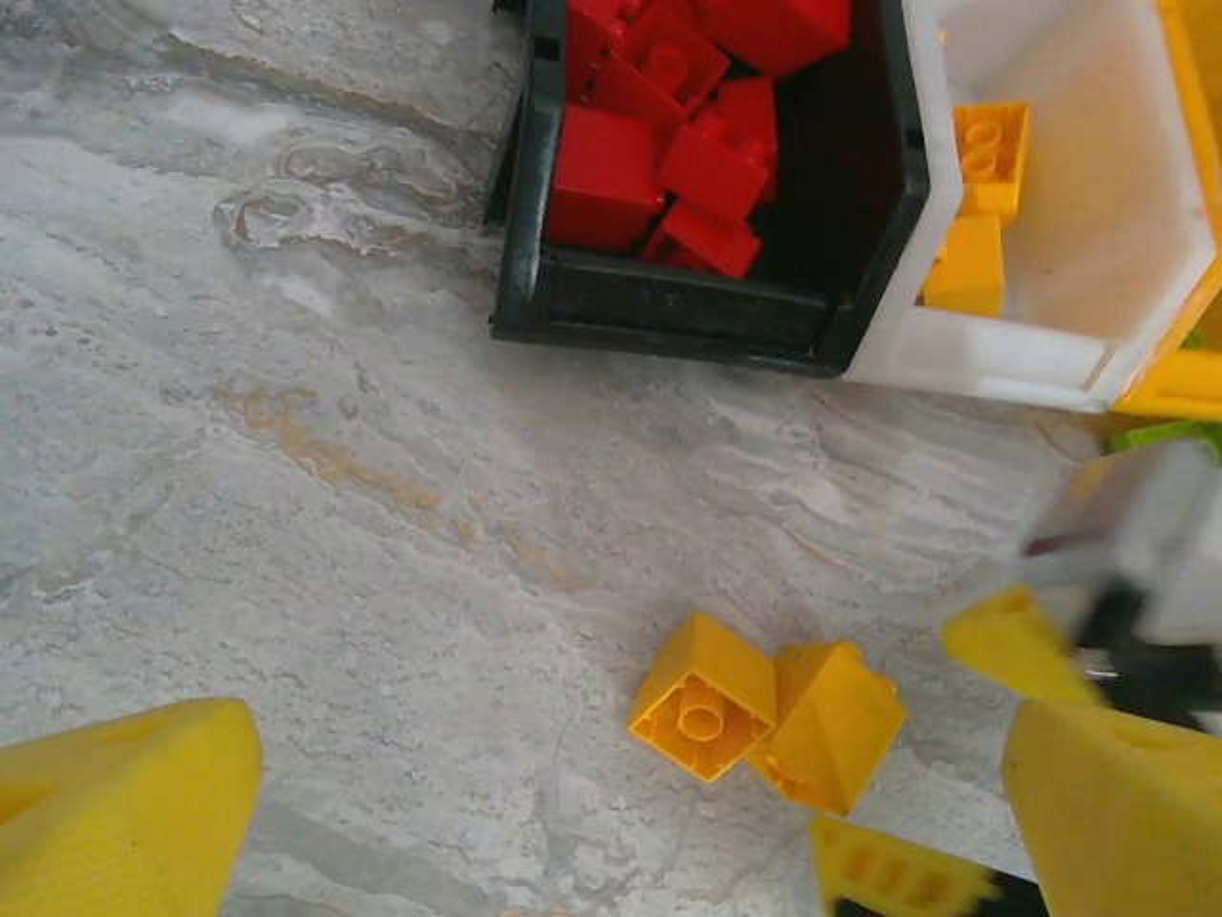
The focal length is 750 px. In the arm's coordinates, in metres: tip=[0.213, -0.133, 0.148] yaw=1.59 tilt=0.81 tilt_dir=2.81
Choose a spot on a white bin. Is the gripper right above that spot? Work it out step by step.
White bin: at (974, 352)
Going straight down, the gripper lands at: (471, 711)
Error right in the image ~ 0.162 m
Error up in the image ~ 0.120 m
Image right, in the arm's axes = (cos(yaw), sin(yaw)) = (cos(1.59), sin(1.59)) = (-0.019, 1.000)
Image up, in the arm's axes = (-sin(yaw), cos(yaw)) = (-1.000, -0.019)
Move = error right * image right + error up * image up = 0.162 * (-0.019, 1.000) + 0.120 * (-1.000, -0.019) = (-0.123, 0.160) m
New position = tip + move = (0.213, -0.133) + (-0.123, 0.160) = (0.090, 0.027) m
Distance to move = sqrt((-0.123)**2 + 0.160**2) = 0.202 m
Lined up (within 0.02 m)? 0.202 >= 0.02, so no
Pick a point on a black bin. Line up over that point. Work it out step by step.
Black bin: at (669, 316)
Going straight down, the gripper lands at: (471, 711)
Error right in the image ~ 0.047 m
Error up in the image ~ 0.115 m
Image right, in the arm's axes = (cos(yaw), sin(yaw)) = (cos(1.59), sin(1.59)) = (-0.019, 1.000)
Image up, in the arm's axes = (-sin(yaw), cos(yaw)) = (-1.000, -0.019)
Move = error right * image right + error up * image up = 0.047 * (-0.019, 1.000) + 0.115 * (-1.000, -0.019) = (-0.116, 0.045) m
New position = tip + move = (0.213, -0.133) + (-0.116, 0.045) = (0.097, -0.088) m
Distance to move = sqrt((-0.116)**2 + 0.045**2) = 0.124 m
Already lined up (within 0.02 m)? 0.124 >= 0.02, so no
